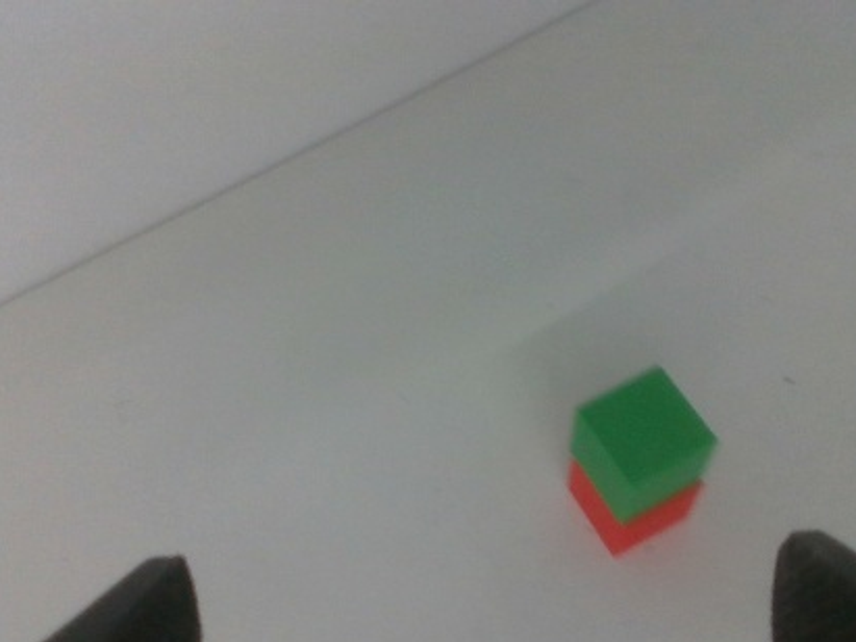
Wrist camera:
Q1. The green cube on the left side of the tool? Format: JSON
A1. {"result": false}

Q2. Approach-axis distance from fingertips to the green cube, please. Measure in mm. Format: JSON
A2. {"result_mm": 299}

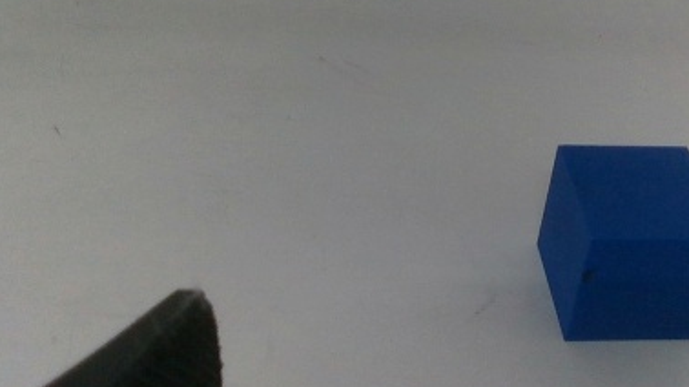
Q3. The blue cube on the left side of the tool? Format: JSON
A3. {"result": false}

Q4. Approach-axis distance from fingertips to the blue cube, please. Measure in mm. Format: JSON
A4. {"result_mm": 142}

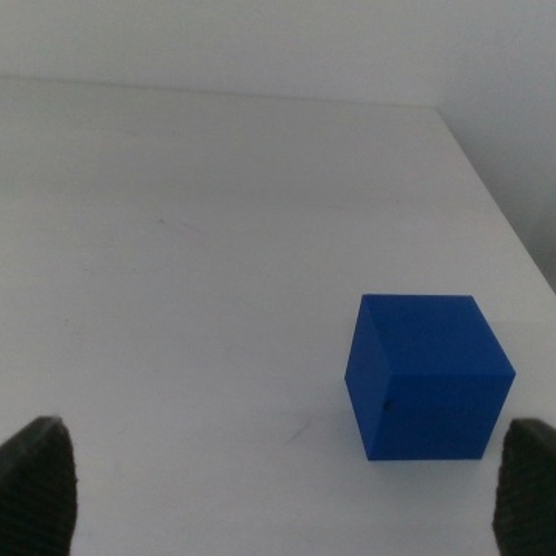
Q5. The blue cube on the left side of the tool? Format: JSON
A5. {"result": false}

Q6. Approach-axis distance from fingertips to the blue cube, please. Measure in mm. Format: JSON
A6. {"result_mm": 141}

